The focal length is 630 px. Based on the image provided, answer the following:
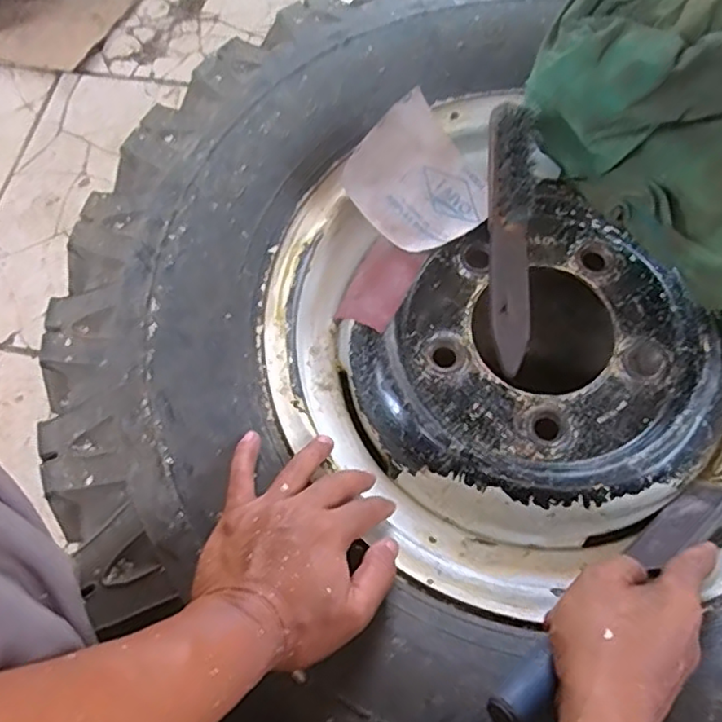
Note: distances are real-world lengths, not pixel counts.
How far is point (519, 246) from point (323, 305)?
0.564ft

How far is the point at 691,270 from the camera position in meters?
0.48

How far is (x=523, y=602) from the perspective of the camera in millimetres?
421

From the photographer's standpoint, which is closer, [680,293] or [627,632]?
[627,632]

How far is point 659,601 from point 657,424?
17.8 cm

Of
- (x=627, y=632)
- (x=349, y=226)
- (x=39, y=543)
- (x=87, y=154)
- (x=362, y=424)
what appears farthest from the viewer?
(x=87, y=154)

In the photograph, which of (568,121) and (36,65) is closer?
(568,121)

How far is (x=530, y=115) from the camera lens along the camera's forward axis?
0.51 m

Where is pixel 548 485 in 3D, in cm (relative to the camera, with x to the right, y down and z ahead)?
(13.5, 8.9, 45.3)

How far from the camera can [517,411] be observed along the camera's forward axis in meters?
0.49

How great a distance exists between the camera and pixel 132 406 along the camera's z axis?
444 millimetres

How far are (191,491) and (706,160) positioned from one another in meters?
0.47

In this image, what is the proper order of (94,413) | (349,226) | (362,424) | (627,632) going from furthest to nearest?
(349,226)
(362,424)
(94,413)
(627,632)

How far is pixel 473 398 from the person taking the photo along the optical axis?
19.47 inches

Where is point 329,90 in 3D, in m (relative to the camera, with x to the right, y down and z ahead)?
(-0.027, -0.235, 0.546)

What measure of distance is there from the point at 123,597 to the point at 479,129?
0.48m

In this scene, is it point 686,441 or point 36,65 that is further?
point 36,65

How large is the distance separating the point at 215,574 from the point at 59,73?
2.529 feet

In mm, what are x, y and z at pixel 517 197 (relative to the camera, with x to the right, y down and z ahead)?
(124, -130, 499)

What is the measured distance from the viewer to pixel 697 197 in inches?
19.84

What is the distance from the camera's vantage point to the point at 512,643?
396 millimetres

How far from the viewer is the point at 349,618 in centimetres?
36.0

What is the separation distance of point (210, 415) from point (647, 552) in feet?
1.01
